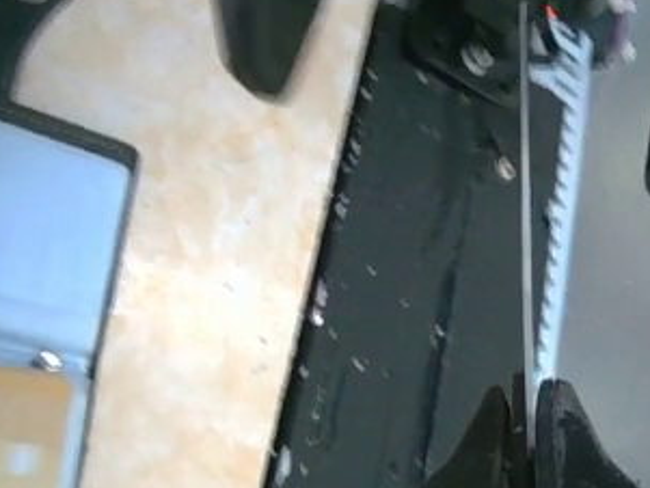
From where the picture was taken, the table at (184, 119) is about 360 millimeters away.
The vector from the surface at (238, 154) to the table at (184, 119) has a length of 23 millimeters.
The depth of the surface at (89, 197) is 324 millimeters.
